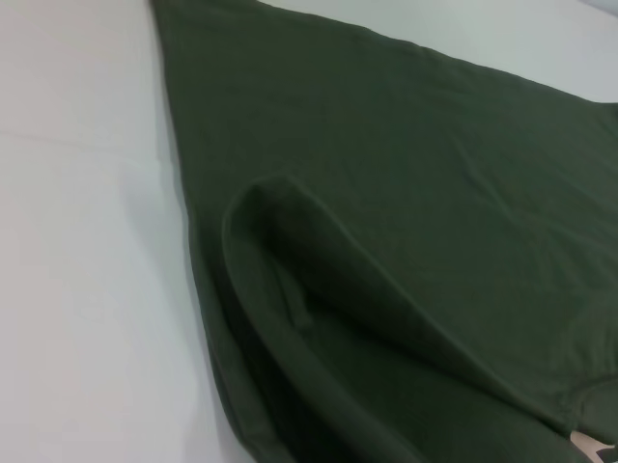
1. Find the depth of the point at <82, 116>. Round it.
0.30 m
2. Find the depth of the point at <157, 42>. Round it.
0.37 m
3. Give a pixel on the shirt, and its distance along the optical axis in metres.
<414, 173>, 0.39 m
